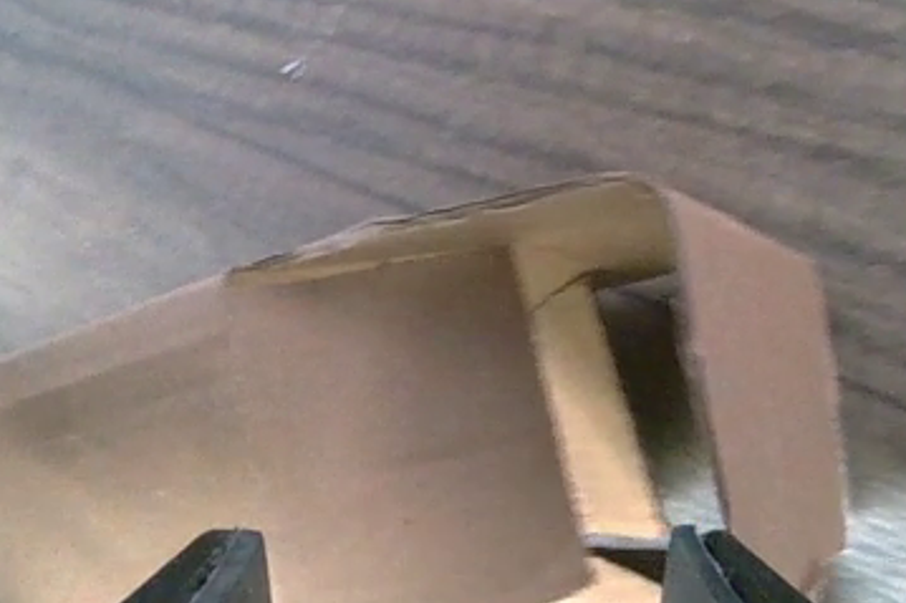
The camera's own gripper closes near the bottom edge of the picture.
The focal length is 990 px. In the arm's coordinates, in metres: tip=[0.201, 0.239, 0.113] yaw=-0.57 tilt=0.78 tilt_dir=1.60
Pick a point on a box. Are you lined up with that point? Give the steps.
Box: at (379, 437)
Where the gripper would land if lowered vertically: (580, 555)
Gap right in the image ≈ -0.021 m
Gap up in the image ≈ 0.014 m
Image right, in the arm's axes = (cos(yaw), sin(yaw)) = (cos(-0.57), sin(-0.57)) = (0.842, -0.540)
Image up, in the arm's axes = (-sin(yaw), cos(yaw)) = (0.540, 0.842)
Move = gap right · image right + gap up · image up = -0.021 · (0.842, -0.540) + 0.014 · (0.540, 0.842) = (-0.010, 0.023) m
Goal = tip + move = (0.201, 0.239) + (-0.010, 0.023) = (0.191, 0.262) m
Distance to move = √((-0.010)² + 0.023²) = 0.025 m
Lined up (within 0.02 m)? 0.025 ≥ 0.02, so no
